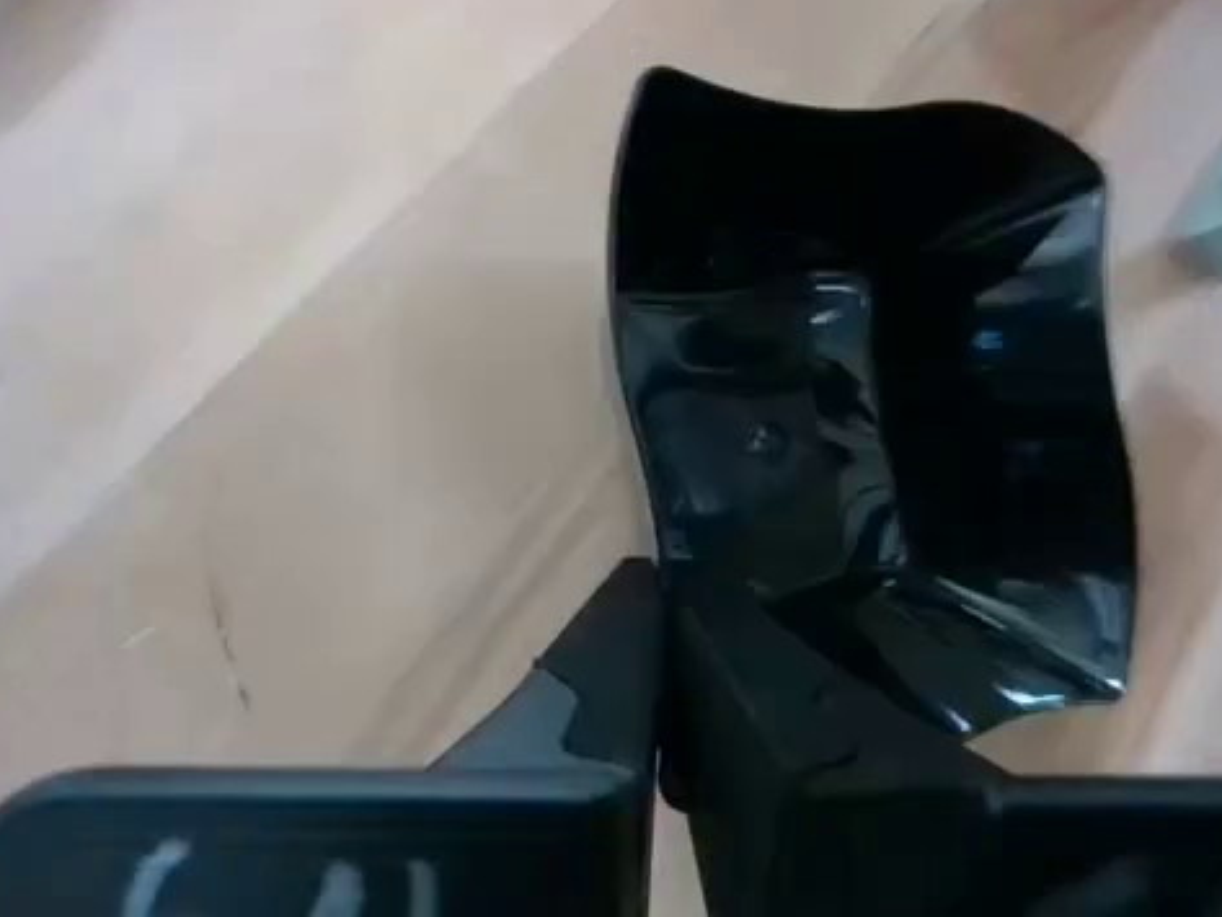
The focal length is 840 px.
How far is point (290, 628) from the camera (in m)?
0.12
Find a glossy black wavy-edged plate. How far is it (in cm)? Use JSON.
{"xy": [861, 288], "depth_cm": 14.7}
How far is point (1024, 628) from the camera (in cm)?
14.0
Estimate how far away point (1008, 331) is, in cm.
13.9
